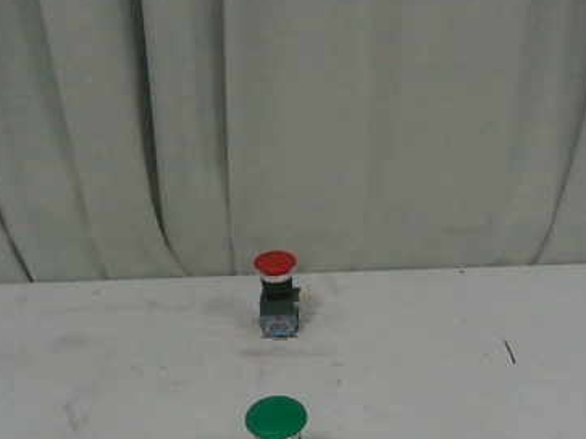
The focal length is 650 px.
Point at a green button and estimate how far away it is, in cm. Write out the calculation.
Position in the image: (276, 418)
Edges: (246, 418), (305, 418)
Apparent span = 305 - 246 = 59 px
Actual span ≈ 3.7 cm
Distance from the camera = focal length · actual span / apparent span = 650 · 3.7 / 59 = 40.8 cm
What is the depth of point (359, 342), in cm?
59.8
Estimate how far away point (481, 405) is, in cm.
51.6
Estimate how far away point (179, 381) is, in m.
0.554
